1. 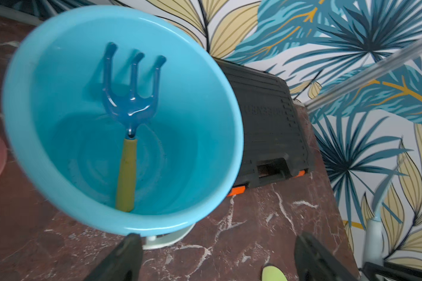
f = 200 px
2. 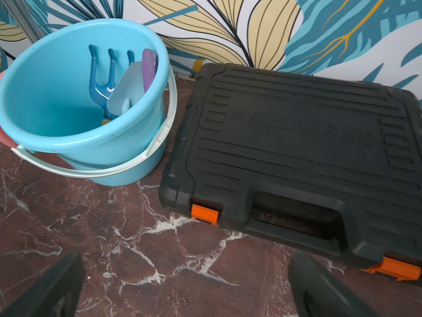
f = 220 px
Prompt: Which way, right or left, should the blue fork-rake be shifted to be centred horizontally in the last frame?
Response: right

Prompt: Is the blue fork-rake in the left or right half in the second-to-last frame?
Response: left

